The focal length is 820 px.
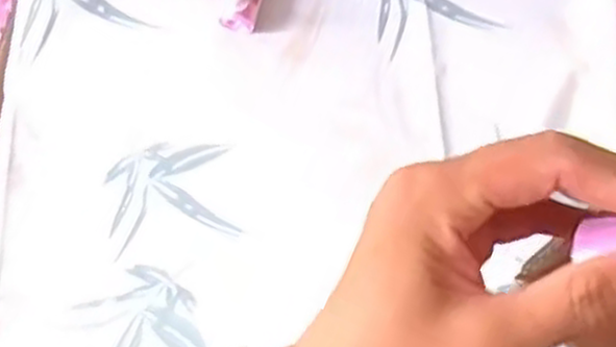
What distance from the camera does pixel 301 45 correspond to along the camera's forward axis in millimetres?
699

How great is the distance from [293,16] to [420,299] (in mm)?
489

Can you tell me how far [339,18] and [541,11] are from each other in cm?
18.5

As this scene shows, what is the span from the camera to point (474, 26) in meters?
0.73

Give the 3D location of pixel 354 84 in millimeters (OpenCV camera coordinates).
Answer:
(39, -75, 689)

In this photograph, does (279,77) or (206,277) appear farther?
(279,77)

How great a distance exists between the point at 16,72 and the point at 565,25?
1.565 ft

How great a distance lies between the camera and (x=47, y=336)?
1.931 feet

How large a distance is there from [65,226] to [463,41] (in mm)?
370

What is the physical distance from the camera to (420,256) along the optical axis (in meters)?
0.26

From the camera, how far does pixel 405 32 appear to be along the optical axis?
71.0 centimetres

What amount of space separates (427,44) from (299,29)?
11.2 centimetres

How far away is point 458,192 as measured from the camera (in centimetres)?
25.7

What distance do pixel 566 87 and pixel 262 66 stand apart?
260 millimetres

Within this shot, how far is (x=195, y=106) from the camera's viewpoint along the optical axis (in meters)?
0.67

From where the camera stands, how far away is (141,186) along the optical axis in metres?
0.64

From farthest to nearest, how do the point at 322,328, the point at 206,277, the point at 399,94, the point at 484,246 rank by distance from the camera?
1. the point at 399,94
2. the point at 206,277
3. the point at 484,246
4. the point at 322,328

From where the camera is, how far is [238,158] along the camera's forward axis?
2.165ft

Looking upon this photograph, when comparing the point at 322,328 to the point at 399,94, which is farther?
the point at 399,94

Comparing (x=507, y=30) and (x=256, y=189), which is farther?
(x=507, y=30)

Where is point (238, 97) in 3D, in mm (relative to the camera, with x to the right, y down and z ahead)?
(-58, -64, 679)

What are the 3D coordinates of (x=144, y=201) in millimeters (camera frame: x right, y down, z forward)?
(-128, 22, 636)

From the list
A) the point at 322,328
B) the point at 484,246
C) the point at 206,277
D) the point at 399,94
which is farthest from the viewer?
the point at 399,94
